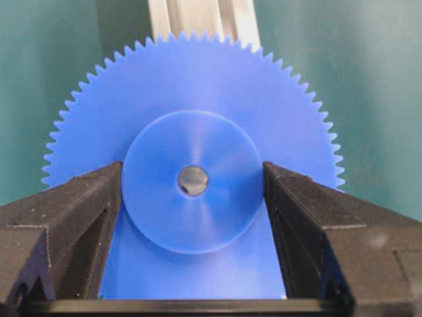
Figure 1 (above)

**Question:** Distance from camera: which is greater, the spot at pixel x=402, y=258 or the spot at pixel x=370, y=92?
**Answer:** spot at pixel x=370, y=92

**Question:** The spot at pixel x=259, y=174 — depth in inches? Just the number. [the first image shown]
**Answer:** 6.3

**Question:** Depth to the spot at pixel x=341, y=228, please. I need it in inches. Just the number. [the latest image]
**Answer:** 3.8

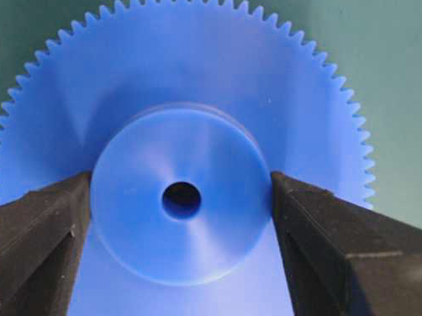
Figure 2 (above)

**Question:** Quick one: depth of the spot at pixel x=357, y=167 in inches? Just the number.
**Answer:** 6.5

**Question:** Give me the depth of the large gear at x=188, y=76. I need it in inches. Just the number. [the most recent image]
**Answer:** 6.2

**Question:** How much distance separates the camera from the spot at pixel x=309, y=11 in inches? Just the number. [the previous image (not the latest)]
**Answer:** 9.5

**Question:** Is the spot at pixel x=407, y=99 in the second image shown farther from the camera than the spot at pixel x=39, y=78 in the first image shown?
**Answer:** No.

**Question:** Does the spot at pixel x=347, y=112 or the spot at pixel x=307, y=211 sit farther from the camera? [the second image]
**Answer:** spot at pixel x=347, y=112

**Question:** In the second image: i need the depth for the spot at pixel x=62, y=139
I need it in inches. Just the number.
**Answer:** 6.2

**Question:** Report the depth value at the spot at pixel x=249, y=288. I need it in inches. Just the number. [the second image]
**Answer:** 6.7

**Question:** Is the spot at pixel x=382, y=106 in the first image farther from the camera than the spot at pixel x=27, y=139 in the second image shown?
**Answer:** Yes.

